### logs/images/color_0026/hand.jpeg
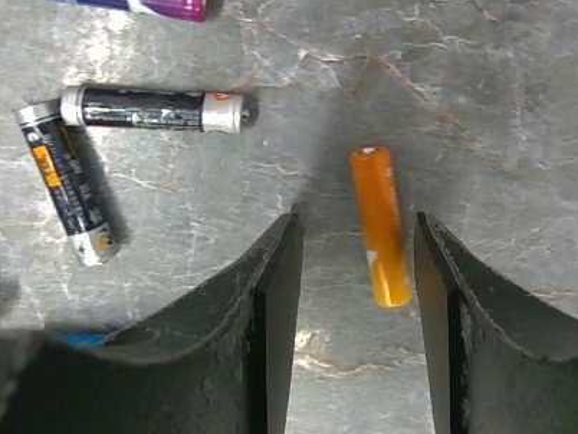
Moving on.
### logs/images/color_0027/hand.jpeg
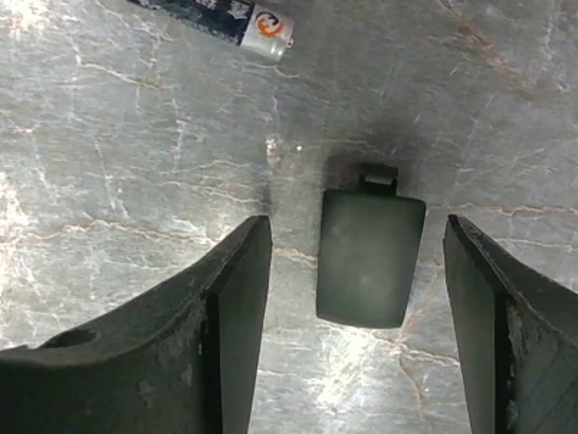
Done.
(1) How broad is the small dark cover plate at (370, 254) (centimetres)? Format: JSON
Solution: {"estimate_cm": 2.7}
